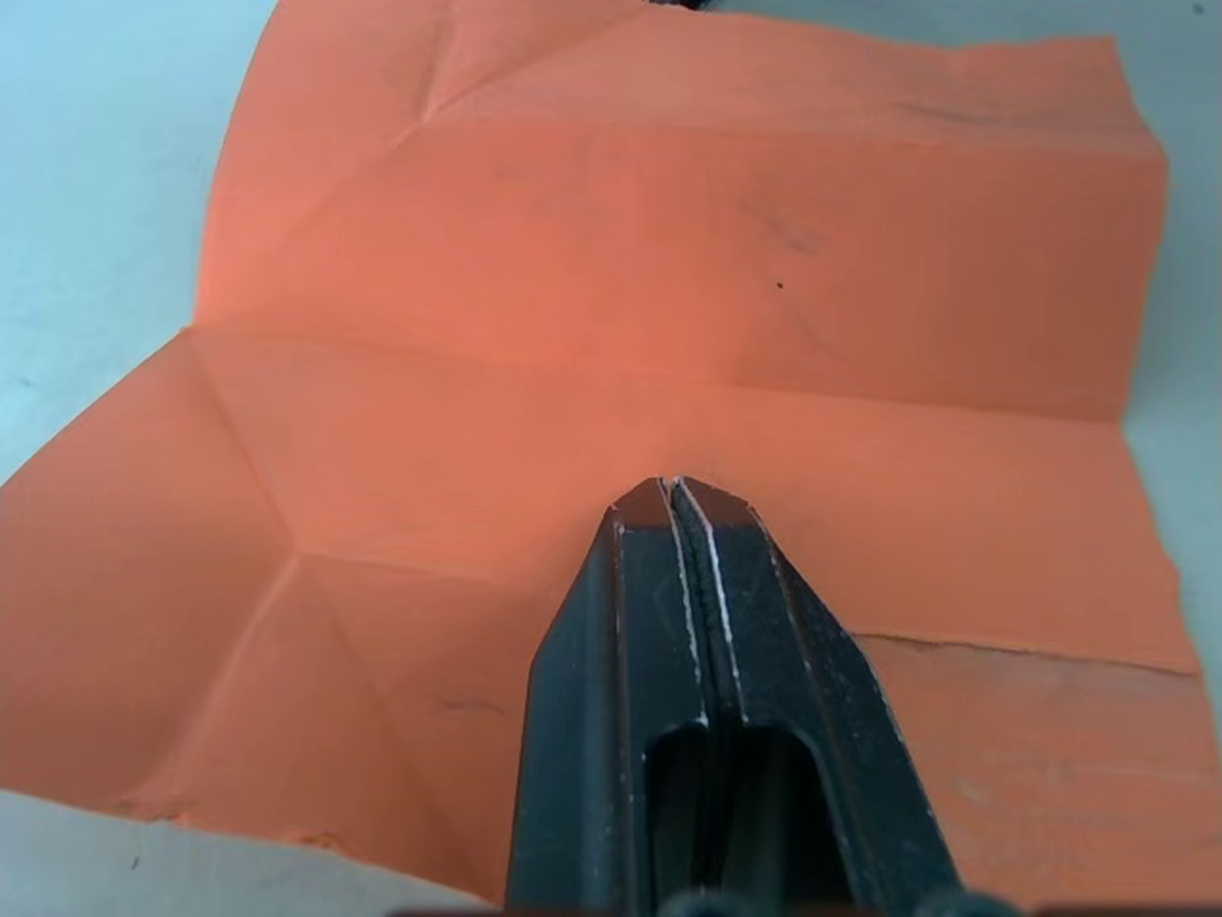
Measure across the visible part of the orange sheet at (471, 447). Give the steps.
True span: about 15.2 cm
Opposite edges: (51, 443), (1127, 455)
Span in the image = sqrt((1127 - 51)^2 + (455 - 443)^2) = 1076 px
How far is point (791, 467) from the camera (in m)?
0.105
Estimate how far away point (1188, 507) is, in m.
0.102
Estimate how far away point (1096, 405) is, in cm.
11.0
